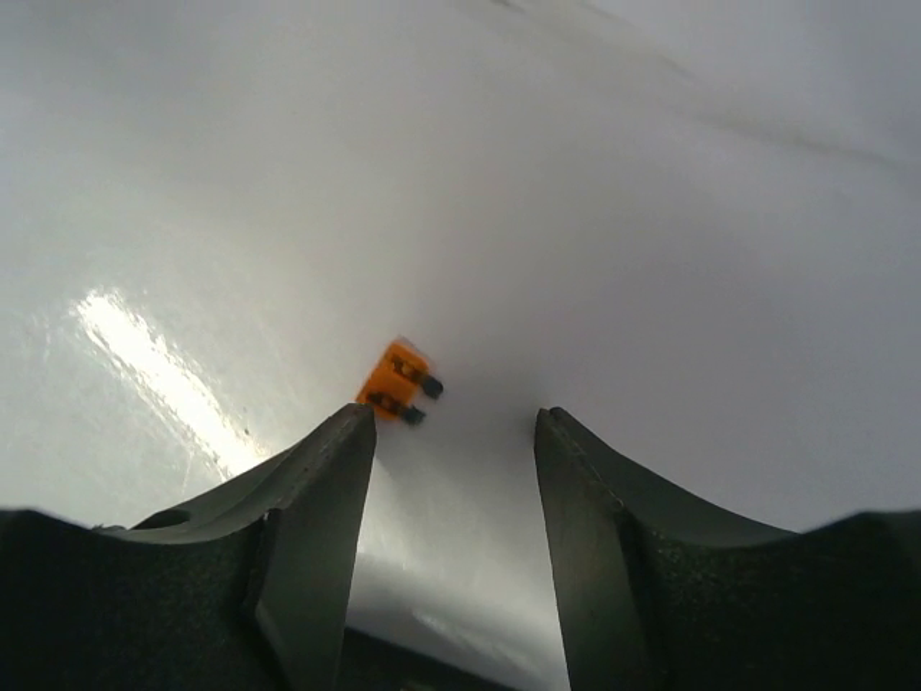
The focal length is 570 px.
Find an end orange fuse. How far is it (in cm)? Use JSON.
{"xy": [400, 375], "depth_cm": 14.9}
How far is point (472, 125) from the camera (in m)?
0.138
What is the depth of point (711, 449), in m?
0.155
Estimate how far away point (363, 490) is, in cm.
13.6
